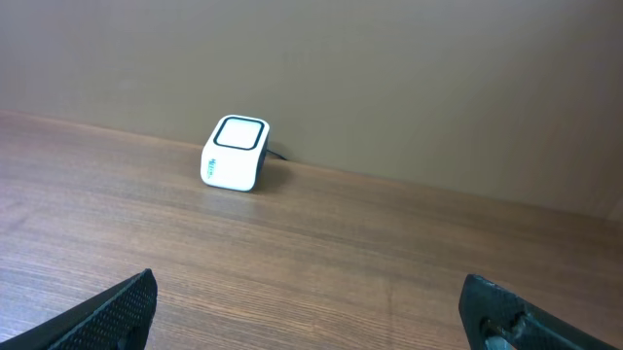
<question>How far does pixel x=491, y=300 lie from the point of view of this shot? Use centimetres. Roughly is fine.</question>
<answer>Approx. 8 cm.</answer>
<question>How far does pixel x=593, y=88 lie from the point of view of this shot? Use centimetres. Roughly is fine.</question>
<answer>Approx. 52 cm.</answer>
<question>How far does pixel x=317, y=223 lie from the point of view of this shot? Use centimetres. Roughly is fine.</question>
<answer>Approx. 46 cm.</answer>
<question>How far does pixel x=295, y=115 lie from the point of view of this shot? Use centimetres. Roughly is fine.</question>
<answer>Approx. 61 cm.</answer>
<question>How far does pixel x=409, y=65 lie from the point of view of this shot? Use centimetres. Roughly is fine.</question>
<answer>Approx. 55 cm.</answer>
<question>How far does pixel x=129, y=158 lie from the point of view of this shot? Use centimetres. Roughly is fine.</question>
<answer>Approx. 56 cm.</answer>
